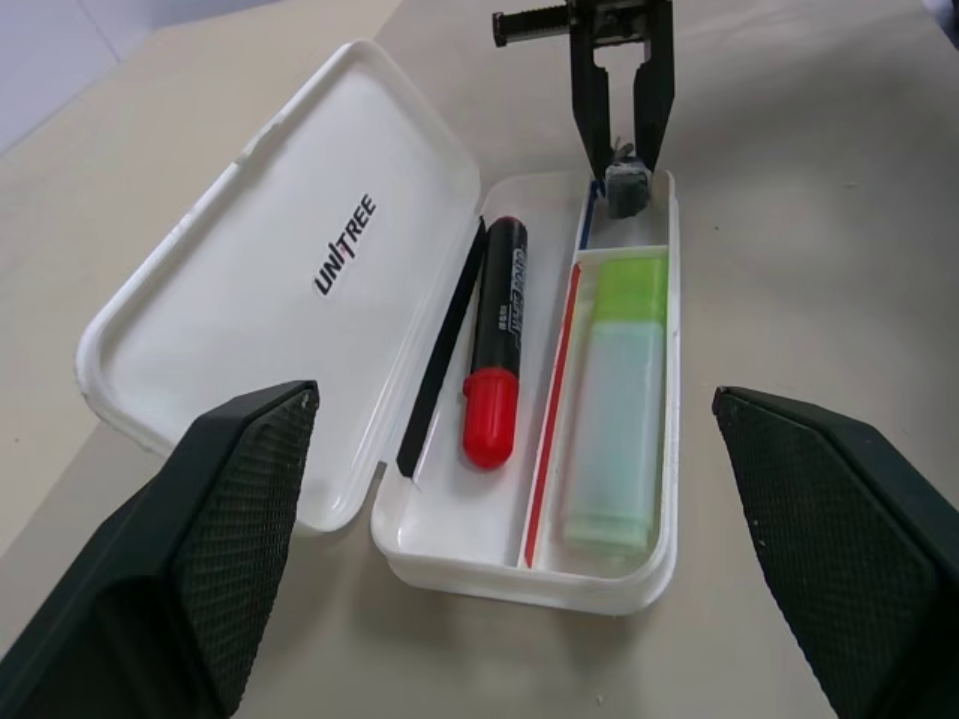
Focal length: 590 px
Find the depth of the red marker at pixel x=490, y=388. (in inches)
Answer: Around 8.2in.
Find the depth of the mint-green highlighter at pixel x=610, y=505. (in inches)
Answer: Around 7.0in.
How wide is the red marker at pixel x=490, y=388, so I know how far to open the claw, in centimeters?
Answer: Around 1.8cm.
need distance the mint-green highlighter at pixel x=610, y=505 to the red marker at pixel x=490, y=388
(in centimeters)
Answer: Around 5.8cm.
